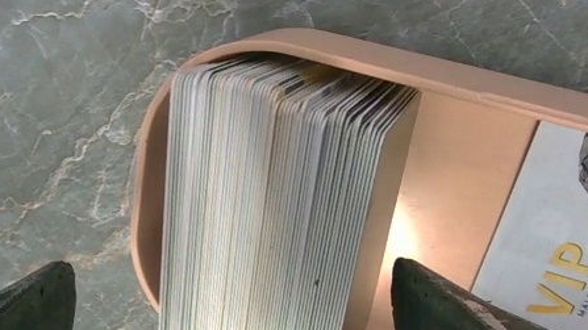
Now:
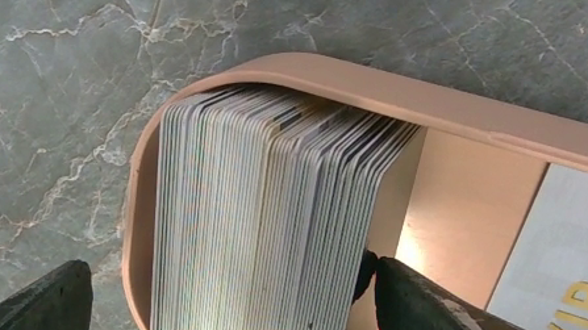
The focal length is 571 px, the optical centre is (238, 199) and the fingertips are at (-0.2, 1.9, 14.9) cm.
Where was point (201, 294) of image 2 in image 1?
[209, 266]
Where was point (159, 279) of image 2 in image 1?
[169, 249]
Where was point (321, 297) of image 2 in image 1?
[326, 260]
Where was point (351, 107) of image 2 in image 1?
[351, 73]
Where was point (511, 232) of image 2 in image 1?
[500, 197]
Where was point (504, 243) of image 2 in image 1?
[494, 208]
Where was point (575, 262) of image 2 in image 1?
[561, 224]
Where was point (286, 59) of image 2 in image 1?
[286, 33]
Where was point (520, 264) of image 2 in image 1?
[510, 228]
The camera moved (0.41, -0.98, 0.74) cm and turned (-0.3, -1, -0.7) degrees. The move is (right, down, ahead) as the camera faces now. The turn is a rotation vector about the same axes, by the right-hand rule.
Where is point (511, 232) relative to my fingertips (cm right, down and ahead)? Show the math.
Same point in image 1: (500, 197)
Lens distortion: small
With the camera's turn undone = (500, 197) rotated by (0.3, 1, 0.7) degrees = (512, 197)
Disparity in y = 197 - 232 = -35 px
Pixels from centre = 197 - 199 = -2 px
Depth = (focal length × move down - pixels from centre × move ahead) / disparity = (571 × (-0.98) - (-2) × 0.74) / (-35) = (-559.58 - (-1.48)) / (-35) = -558.1 / (-35) = 15.9 cm
Right of the camera = (x - centre x) × depth / focal length = (511 - 238) × 15.9 / 571 = 7.6 cm
Down from the camera = (y - centre y) × depth / focal length = (232 - 199) × 15.9 / 571 = 0.9 cm
Offset = (right, down, depth) - fingertips = (7.6, 0.9, 15.9) - (-0.2, 1.9, 14.9) = (7.8, -1.0, 1.0) cm
Between the fingers? no
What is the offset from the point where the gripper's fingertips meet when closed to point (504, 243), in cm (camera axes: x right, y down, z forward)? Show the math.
Same point in image 1: (494, 208)
Lens distortion: small
With the camera's turn undone = (494, 208) rotated by (0.3, 1, 0.7) degrees = (506, 208)
Disparity in y = 208 - 243 = -35 px
Pixels from centre = 208 - 199 = 9 px
Depth = (focal length × move down - pixels from centre × move ahead) / disparity = (571 × (-0.98) - 9 × 0.74) / (-35) = (-559.58 - 6.66) / (-35) = -566.24 / (-35) = 16.2 cm
Right of the camera = (x - centre x) × depth / focal length = (504 - 238) × 16.2 / 571 = 7.5 cm
Down from the camera = (y - centre y) × depth / focal length = (243 - 199) × 16.2 / 571 = 1.2 cm
Offset = (right, down, depth) - fingertips = (7.5, 1.2, 16.2) - (-0.2, 1.9, 14.9) = (7.7, -0.7, 1.3) cm
Between the fingers? no
